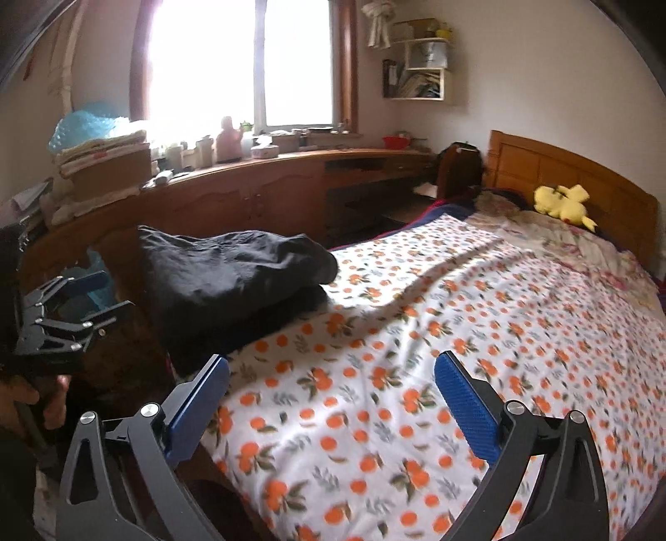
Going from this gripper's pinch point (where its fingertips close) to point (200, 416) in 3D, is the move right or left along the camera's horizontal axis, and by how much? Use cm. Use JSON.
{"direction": "left", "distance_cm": 5.4}

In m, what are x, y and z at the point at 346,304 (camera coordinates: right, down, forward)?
(0.025, 0.048, 0.552)

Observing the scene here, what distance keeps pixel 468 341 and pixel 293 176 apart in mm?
1008

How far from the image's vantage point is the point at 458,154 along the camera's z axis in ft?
3.45

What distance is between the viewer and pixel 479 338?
0.46 metres

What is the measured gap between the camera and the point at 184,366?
1.216ft

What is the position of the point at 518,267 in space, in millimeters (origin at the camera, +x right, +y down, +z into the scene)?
(619, -50, 704)

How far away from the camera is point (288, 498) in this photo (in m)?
0.21

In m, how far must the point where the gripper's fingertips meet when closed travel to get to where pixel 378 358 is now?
0.32

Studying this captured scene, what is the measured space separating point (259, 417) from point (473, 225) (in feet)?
3.74

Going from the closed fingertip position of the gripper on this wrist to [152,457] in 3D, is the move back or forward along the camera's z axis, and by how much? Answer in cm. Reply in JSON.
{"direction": "back", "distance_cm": 8.5}

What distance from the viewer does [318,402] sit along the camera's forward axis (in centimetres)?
34.2

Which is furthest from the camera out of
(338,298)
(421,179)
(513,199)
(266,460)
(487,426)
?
(421,179)

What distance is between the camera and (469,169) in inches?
51.83

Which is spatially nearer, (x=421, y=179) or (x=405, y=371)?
(x=405, y=371)

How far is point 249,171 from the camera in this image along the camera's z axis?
95.0 cm

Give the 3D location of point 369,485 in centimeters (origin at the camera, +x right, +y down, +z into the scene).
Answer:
(4.0, 23.8, 22.9)

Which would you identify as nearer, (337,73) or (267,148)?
(267,148)

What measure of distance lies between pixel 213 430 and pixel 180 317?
18.4 centimetres

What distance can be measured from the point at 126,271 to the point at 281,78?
58.54 inches

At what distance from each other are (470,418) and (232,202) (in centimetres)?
106.8

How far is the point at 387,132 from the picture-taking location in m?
1.93

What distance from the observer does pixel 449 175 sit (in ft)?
3.78

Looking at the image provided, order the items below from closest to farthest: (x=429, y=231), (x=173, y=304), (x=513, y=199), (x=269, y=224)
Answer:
(x=173, y=304), (x=429, y=231), (x=269, y=224), (x=513, y=199)

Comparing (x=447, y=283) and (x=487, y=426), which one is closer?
(x=487, y=426)

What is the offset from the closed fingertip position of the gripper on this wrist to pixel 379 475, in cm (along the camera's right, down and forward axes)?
(5.3, 19.6, 11.2)

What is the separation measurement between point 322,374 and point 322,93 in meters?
1.93
